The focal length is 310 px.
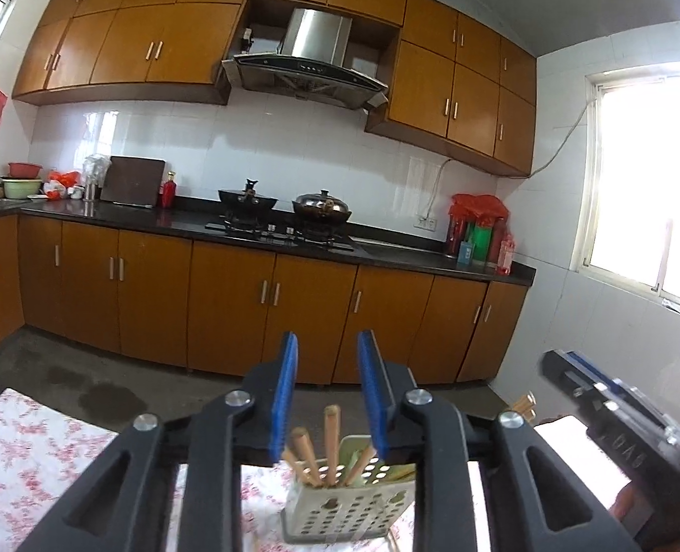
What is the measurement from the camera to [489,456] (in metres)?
0.068

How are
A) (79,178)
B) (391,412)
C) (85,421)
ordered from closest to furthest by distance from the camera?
(391,412)
(85,421)
(79,178)

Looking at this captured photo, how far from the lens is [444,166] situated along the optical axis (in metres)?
2.015

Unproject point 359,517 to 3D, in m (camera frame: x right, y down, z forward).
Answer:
(0.023, 0.256, 0.251)

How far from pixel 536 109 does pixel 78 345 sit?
11.153 feet

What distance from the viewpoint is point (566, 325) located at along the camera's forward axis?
140.5 cm

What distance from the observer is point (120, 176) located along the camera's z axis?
1.487m

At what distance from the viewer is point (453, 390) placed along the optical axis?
1.823m

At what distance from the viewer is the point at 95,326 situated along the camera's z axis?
47.87 inches

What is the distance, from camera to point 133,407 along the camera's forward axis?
106.9 cm

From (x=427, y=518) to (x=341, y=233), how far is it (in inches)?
76.65

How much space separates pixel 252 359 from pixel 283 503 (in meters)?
1.209

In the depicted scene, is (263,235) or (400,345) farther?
(400,345)

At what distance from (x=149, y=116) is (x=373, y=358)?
84.33 inches

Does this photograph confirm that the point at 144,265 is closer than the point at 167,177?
Yes

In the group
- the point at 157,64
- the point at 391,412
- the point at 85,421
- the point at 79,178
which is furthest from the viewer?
the point at 79,178

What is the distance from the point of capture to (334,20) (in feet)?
4.267

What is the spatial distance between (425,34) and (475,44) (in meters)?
0.393

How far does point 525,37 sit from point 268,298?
248.4 cm

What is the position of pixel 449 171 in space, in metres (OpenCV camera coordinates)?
(0.795, -0.751, 2.032)

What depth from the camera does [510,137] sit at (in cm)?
166.7

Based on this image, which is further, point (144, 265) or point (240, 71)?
point (240, 71)

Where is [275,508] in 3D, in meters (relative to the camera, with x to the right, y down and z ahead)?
(-0.078, 0.296, 0.301)
